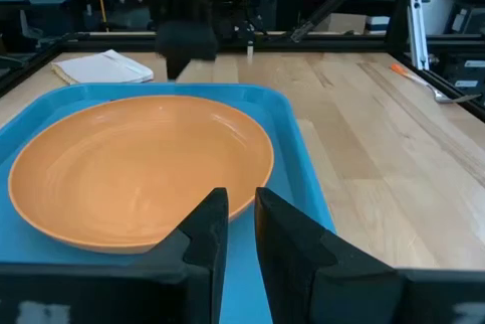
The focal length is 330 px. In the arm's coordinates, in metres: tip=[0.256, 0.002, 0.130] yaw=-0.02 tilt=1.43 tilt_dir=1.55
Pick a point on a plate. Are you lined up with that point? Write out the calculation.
Plate: at (113, 173)
Going straight down, the gripper lands: below the picture
Offset right in the picture ≈ -0.112 m
Offset up in the picture ≈ 0.205 m
Picture right, in the arm's axes = (cos(yaw), sin(yaw)) = (cos(-0.02), sin(-0.02)) = (1.000, -0.020)
Picture up, in the arm's axes = (-sin(yaw), cos(yaw)) = (0.020, 1.000)
Move = offset right · picture right + offset up · picture up = -0.112 · (1.000, -0.020) + 0.205 · (0.020, 1.000) = (-0.108, 0.207) m
Goal = tip + move = (0.256, 0.002) + (-0.108, 0.207) = (0.148, 0.209) m
Length of the move = √((-0.108)² + 0.207²) = 0.233 m
Lined up (within 0.02 m)? 0.233 ≥ 0.02, so no
